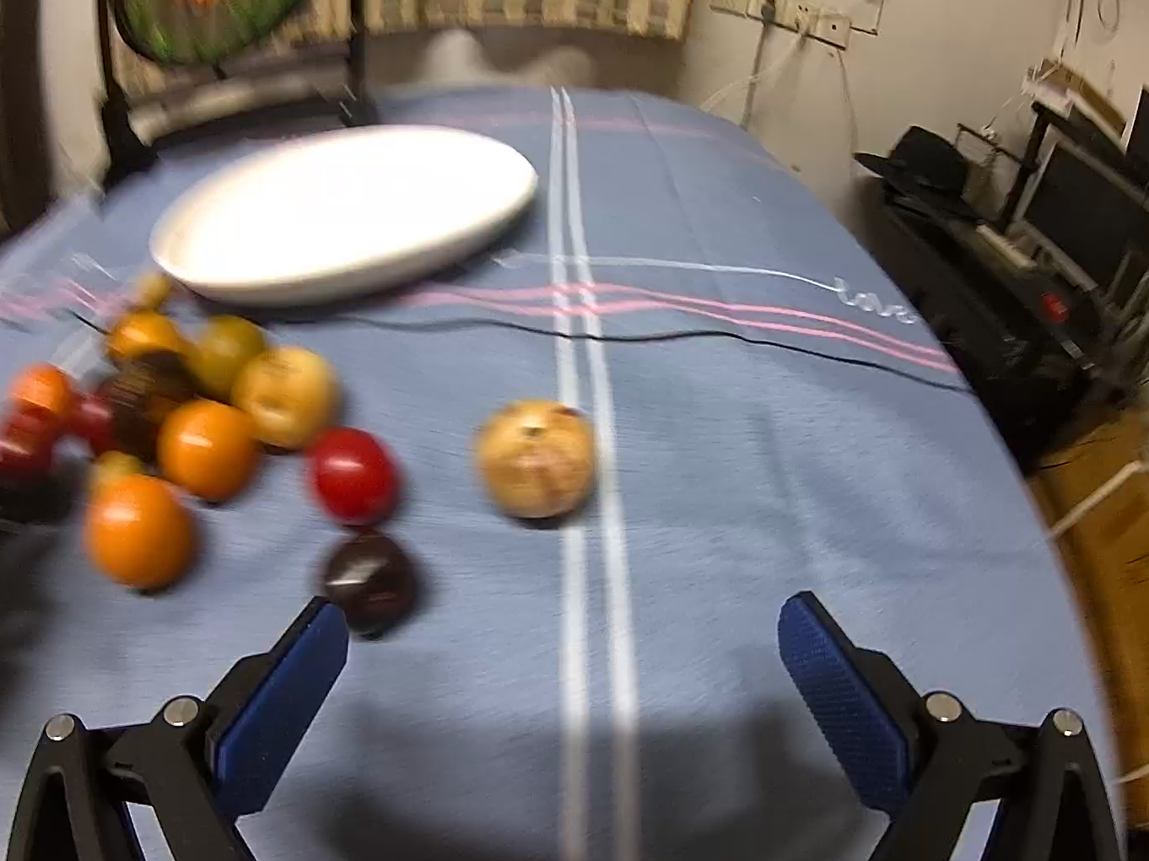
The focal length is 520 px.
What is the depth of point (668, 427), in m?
0.196
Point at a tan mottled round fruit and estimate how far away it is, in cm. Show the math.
Pixel: (536, 458)
Opposite edges: (530, 400), (540, 520)
Size in pixels = sqrt((540 - 530)^2 + (520 - 400)^2) = 120 px
Real size ≈ 3.9 cm
Depth = focal length * real size / size in pixels = 520 * 3.9 / 120 = 16.9 cm
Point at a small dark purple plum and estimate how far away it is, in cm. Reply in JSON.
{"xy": [368, 576], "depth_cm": 13.1}
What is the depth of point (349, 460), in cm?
15.1
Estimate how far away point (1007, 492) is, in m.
0.186
